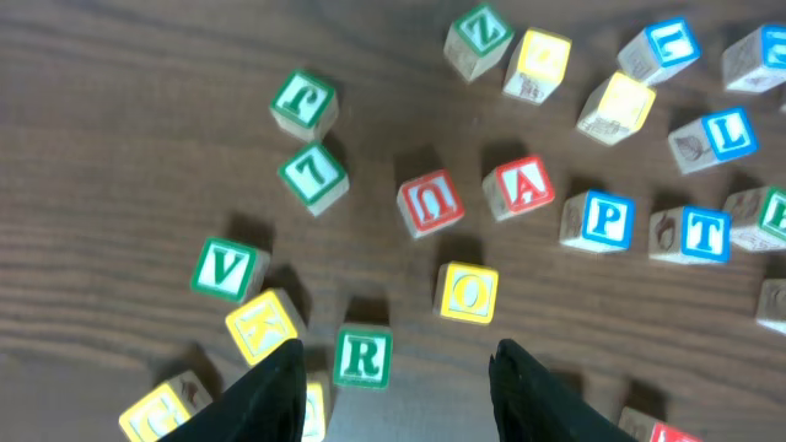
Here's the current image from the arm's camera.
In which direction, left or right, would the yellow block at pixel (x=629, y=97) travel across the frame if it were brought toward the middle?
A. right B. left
B
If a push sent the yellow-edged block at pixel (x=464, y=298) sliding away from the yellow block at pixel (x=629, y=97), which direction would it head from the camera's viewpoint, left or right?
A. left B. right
A
